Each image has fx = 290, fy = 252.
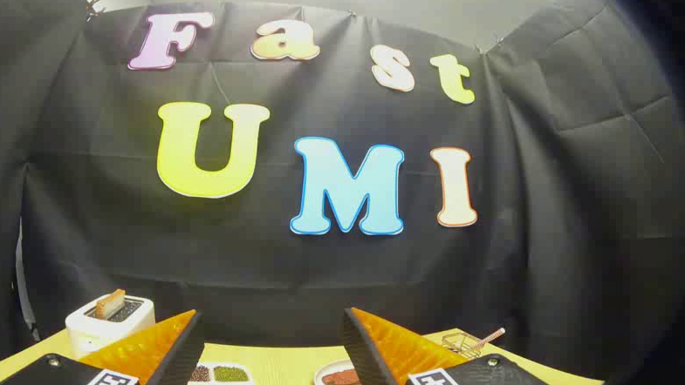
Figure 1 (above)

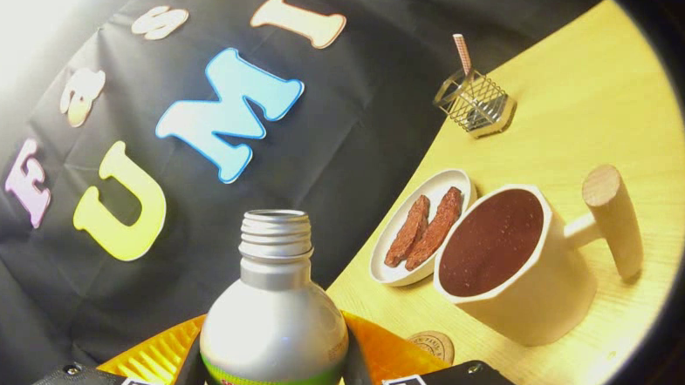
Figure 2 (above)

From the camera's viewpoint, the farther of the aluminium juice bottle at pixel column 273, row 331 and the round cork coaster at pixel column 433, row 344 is the round cork coaster.
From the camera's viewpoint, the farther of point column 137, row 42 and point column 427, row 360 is point column 137, row 42.
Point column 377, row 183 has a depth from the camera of 0.66 meters.
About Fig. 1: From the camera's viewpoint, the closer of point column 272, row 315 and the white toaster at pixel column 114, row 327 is the white toaster at pixel column 114, row 327.
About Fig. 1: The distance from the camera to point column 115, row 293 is 0.37 meters.
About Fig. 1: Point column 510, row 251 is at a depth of 0.87 meters.
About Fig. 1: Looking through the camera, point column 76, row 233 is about 0.50 meters away.
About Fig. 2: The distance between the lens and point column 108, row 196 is 0.57 meters.
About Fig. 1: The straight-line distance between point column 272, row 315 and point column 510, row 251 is 0.82 meters.
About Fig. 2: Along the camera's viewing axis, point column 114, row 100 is 0.59 meters out.
